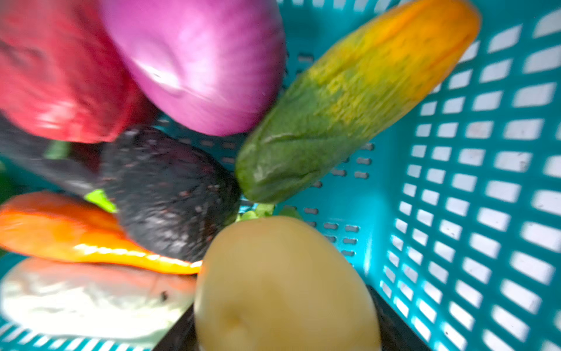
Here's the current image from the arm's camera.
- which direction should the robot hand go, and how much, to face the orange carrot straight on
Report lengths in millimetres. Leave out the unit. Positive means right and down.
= [-131, -17]
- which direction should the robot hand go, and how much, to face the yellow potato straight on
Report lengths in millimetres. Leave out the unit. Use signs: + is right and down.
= [0, -31]
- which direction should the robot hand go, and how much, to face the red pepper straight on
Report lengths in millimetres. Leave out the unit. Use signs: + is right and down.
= [-90, -81]
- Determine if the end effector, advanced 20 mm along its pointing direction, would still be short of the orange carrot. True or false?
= True
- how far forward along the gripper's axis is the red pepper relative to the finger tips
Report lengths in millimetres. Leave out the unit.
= 31
